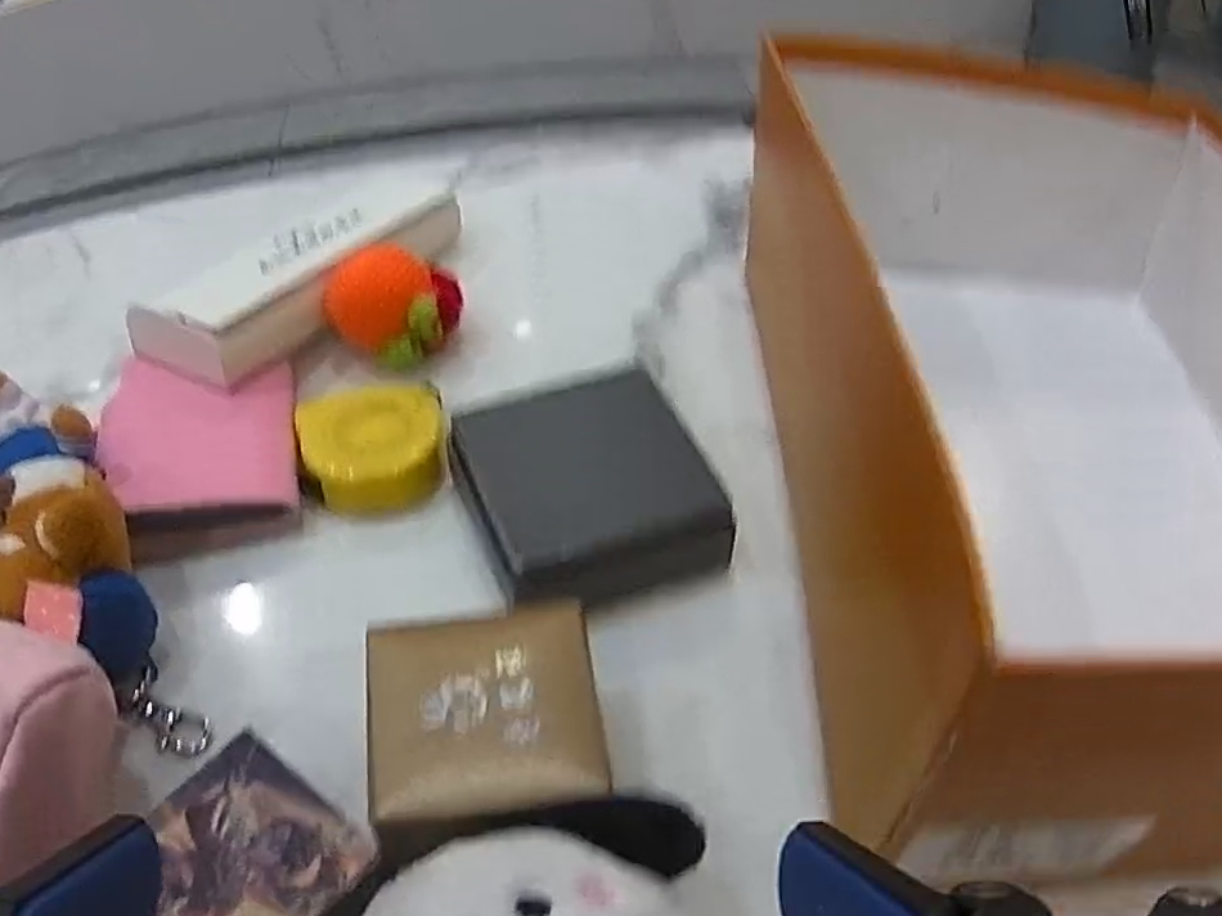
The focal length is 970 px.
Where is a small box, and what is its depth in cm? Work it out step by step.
Position in the image: (592, 494)
Opposite edges: (477, 522), (705, 460)
Size in pixels = √((705 − 477)² + (522 − 460)²) = 236 px
Actual size ≈ 7.4 cm
Depth = focal length × actual size ÷ size in pixels = 970 × 7.4 ÷ 236 = 30.4 cm
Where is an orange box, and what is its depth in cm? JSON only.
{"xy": [1157, 540], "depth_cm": 29.3}
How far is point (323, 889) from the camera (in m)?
0.230
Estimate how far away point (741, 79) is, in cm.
140.7
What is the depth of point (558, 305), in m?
0.400
